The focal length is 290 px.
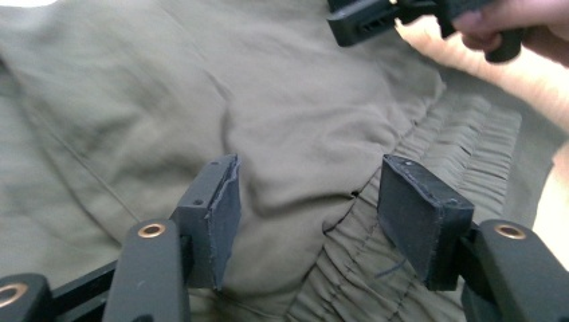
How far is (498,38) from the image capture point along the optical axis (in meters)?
0.184

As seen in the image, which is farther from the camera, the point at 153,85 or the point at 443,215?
the point at 153,85

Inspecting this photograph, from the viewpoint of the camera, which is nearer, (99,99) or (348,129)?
(99,99)

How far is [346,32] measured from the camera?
182mm

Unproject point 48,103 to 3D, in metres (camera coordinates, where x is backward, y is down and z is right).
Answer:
(-0.122, -0.024, -0.099)

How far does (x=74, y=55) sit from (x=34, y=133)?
39 mm

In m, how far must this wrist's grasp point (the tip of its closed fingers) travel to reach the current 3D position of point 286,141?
0.051

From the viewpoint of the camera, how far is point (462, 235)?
7.0 centimetres

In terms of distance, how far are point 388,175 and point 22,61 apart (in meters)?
0.157

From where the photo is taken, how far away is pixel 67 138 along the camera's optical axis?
12.3cm

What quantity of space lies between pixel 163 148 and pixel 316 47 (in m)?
0.135

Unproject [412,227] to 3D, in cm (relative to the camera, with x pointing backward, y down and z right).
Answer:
(-8.1, 1.9, 3.6)

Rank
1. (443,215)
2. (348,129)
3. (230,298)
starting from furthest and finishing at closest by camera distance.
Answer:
(348,129)
(230,298)
(443,215)

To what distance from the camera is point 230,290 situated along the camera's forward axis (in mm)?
109

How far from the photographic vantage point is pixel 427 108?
0.213 meters

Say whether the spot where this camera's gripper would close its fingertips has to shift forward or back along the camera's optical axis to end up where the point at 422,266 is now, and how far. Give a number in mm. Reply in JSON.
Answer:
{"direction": "back", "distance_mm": 36}

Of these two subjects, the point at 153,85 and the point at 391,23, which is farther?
the point at 391,23

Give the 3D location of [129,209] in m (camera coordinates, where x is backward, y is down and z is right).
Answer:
(-0.117, 0.020, -0.062)

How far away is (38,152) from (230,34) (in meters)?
0.125

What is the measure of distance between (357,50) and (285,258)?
0.167 m

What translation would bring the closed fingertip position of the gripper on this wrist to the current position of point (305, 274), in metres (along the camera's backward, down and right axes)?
(-0.013, 0.043, -0.001)

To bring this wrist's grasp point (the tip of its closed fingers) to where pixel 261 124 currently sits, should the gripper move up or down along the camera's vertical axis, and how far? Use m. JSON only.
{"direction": "up", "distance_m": 0.027}

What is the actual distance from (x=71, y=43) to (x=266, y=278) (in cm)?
13.8

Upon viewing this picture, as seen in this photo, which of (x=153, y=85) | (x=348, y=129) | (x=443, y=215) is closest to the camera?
(x=443, y=215)

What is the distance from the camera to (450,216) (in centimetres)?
6.9

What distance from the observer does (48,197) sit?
12.0 cm

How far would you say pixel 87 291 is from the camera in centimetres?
6.2
